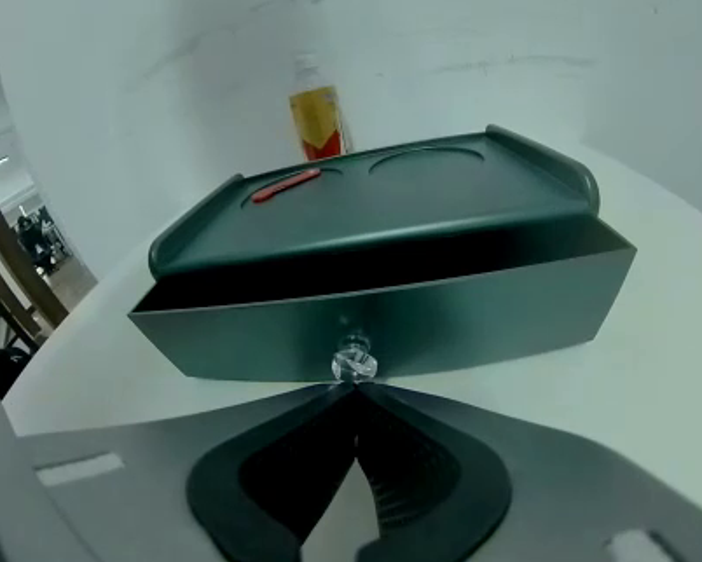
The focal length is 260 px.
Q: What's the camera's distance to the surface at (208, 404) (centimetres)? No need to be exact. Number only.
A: 15
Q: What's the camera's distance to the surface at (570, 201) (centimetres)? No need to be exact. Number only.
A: 10
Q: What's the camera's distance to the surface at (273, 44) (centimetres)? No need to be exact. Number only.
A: 30
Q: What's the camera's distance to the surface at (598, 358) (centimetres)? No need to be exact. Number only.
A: 11
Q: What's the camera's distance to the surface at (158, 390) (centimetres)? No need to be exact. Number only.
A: 16
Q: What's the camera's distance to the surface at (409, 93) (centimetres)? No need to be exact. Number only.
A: 34
